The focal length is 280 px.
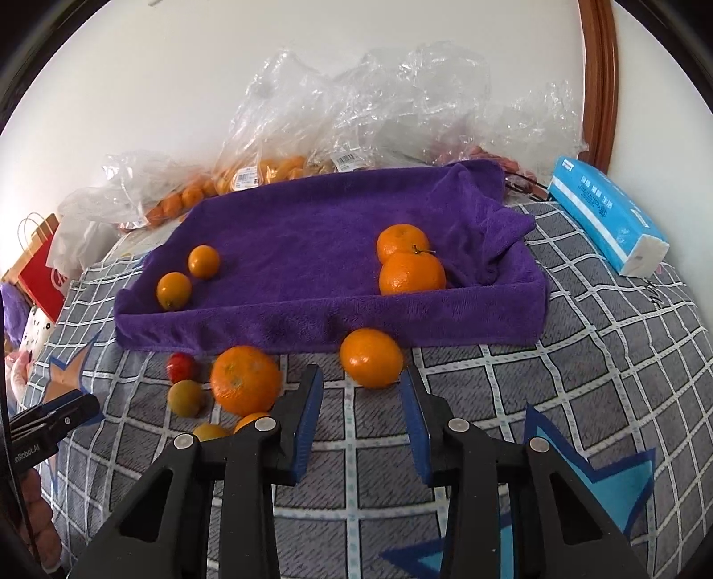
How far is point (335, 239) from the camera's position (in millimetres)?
244

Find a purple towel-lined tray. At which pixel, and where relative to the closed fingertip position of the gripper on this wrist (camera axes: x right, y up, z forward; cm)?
[312, 321], offset (-2.9, 2.6, 2.3)

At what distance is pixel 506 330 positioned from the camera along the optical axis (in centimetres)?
14.9

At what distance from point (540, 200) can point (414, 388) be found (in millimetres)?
318

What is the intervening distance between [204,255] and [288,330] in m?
0.126

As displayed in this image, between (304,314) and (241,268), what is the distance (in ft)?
0.394

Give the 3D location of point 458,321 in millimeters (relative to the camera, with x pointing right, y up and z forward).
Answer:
(55, -10, 150)

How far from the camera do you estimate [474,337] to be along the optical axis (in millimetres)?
153

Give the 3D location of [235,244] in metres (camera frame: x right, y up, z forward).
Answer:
(-0.133, 0.062, 0.263)

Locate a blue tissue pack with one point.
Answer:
[606,214]

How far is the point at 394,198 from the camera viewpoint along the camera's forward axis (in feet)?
0.938

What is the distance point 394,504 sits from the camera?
102 millimetres

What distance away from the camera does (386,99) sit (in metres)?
0.262

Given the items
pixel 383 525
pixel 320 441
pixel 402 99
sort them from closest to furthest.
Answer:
pixel 383 525 < pixel 320 441 < pixel 402 99

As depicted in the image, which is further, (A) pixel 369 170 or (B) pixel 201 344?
(A) pixel 369 170

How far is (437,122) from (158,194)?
1.386ft

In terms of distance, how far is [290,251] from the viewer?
0.792ft

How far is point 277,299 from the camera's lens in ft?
0.655

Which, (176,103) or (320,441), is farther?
(176,103)

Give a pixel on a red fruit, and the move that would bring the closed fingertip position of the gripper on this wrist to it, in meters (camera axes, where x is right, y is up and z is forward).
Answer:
[182, 366], offset (-0.119, -0.005, 0.019)

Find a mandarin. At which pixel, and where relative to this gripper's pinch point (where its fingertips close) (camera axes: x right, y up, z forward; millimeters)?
(371, 359), offset (4, 8, 8)
